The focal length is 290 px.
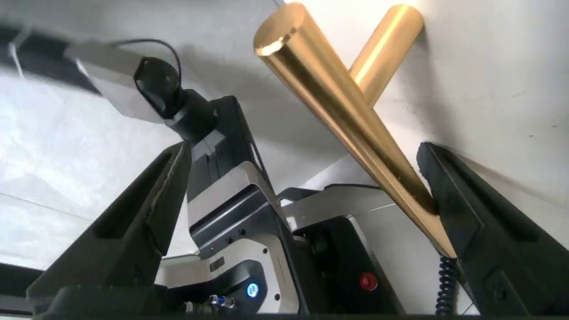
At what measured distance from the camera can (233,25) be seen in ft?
1.904

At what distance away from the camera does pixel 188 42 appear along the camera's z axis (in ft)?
1.960

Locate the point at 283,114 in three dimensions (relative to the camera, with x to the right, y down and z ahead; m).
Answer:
(0.000, -0.115, 0.757)

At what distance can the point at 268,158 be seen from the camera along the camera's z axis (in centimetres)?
87.2

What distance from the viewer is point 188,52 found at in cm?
61.5

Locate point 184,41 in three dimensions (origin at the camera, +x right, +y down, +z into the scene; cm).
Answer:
(-20.2, -24.0, 59.5)

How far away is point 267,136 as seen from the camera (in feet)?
2.654

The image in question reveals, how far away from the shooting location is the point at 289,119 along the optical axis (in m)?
0.775

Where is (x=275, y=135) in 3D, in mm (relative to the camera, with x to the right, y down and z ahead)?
(-22, -64, 810)

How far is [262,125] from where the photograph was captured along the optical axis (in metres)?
0.780

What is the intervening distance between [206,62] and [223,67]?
0.121 ft

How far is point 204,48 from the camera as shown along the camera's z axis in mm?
610

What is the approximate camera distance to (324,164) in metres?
0.927
